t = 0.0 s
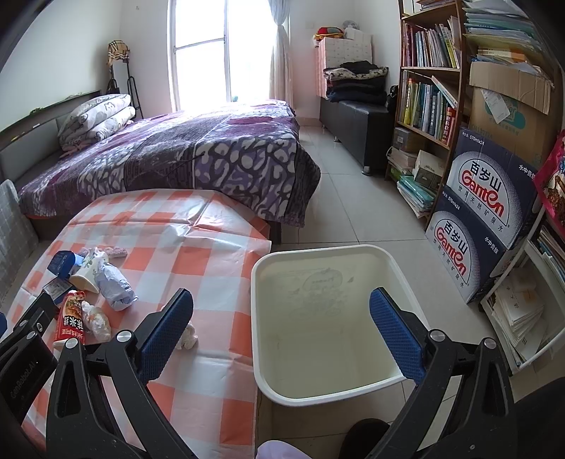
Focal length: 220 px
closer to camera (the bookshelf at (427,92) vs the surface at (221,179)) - the surface at (221,179)
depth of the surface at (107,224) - 38.5cm
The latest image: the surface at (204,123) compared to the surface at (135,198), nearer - the surface at (135,198)
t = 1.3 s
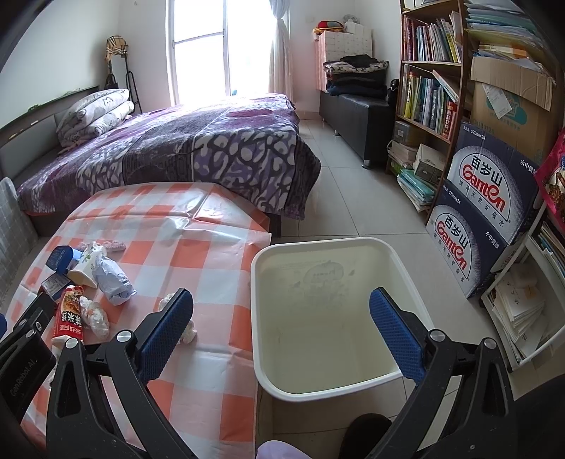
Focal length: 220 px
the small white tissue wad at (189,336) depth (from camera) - 20.5cm
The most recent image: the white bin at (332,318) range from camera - 46.6cm
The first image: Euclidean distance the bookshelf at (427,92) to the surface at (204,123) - 100.0cm
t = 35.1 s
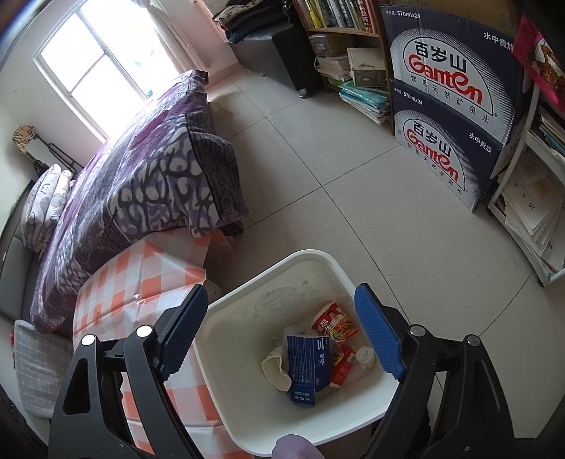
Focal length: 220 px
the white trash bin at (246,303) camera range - 29.8cm
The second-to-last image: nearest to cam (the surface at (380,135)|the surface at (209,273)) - the surface at (209,273)
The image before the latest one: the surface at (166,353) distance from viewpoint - 7.2cm
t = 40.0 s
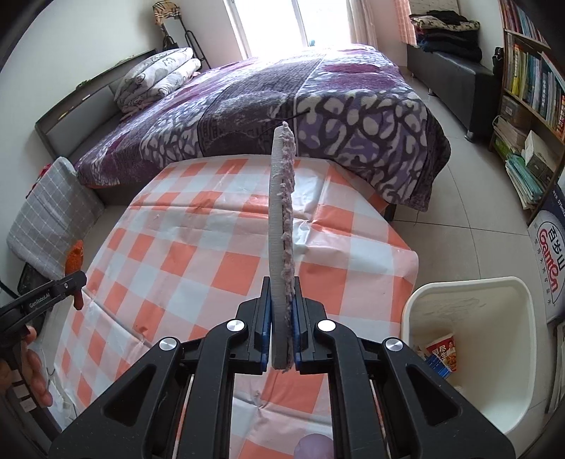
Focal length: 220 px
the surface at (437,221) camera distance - 53.7cm
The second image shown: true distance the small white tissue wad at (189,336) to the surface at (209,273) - 10.3cm
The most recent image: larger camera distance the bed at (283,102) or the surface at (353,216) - the bed at (283,102)
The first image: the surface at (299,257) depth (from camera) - 33.6cm
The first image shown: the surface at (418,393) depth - 3.9cm
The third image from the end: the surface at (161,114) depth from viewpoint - 122.6cm
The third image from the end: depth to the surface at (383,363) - 30.6cm
